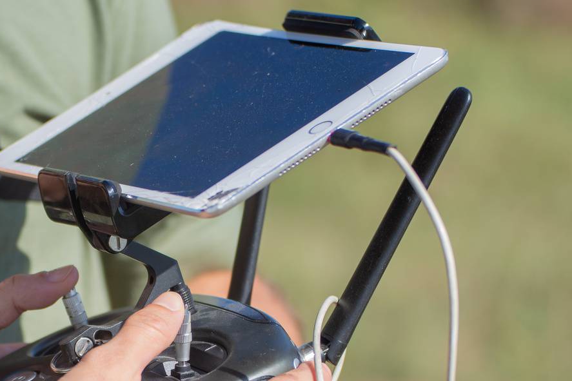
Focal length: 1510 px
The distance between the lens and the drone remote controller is 630 mm.
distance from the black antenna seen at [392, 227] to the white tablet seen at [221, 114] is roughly 85 mm
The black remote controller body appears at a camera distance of 651 mm.
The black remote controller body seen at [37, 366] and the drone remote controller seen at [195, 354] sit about 71 mm from each other.
